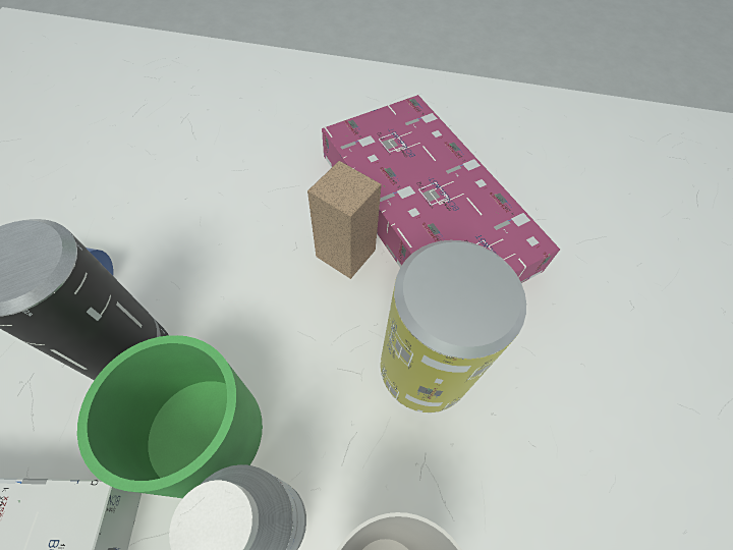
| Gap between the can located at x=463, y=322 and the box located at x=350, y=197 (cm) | 6 cm |
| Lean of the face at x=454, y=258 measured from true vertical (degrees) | 90° |
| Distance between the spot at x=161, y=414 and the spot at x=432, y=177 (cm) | 27 cm |
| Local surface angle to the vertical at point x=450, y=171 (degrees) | 90° |
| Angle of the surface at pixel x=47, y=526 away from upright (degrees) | 90° |
